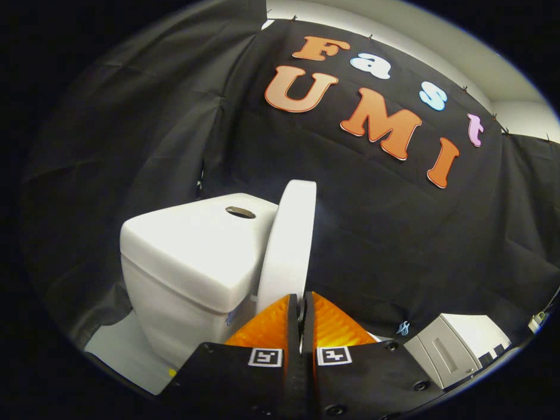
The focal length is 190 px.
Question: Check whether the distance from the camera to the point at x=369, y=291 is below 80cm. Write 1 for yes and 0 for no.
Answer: 0

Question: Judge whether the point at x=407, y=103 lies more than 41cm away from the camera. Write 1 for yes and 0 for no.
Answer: 1

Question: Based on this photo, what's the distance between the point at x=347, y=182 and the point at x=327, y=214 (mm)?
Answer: The distance is about 237mm.

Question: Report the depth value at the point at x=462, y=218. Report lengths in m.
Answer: Somewhere near 0.845m.

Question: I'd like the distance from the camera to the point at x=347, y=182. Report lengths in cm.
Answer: Close to 100.6cm.

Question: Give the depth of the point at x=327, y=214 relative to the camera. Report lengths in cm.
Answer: 107.6cm.

